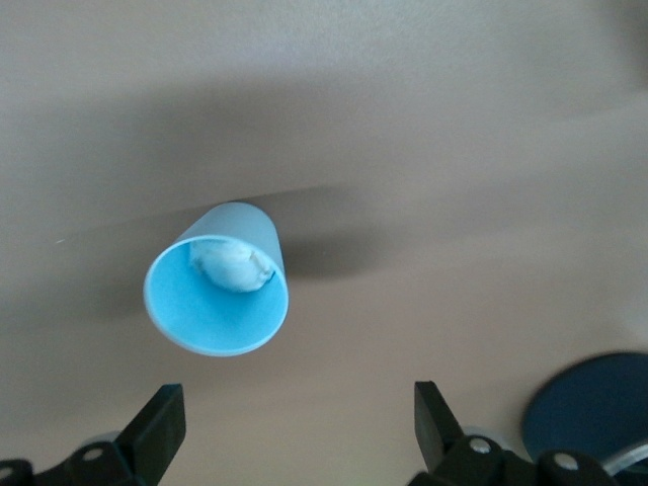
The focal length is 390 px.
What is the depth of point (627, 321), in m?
0.34
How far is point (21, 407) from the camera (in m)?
0.34
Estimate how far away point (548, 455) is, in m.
0.10
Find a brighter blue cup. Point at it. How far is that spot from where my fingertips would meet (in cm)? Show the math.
Where the fingertips would meet: at (300, 387), depth ≈ 16.4 cm
Brighter blue cup: at (215, 288), depth ≈ 27.8 cm
Ahead = object depth - fingertip depth = 27.8 - 16.4 = 11.4 cm
Right of the fingertips ≈ -6.8 cm
Down from the fingertips ≈ -2.9 cm
Total distance = √(ahead² + right² + down²) = √(11.4² + (-6.8)² + (-2.9)²) = 13.6 cm
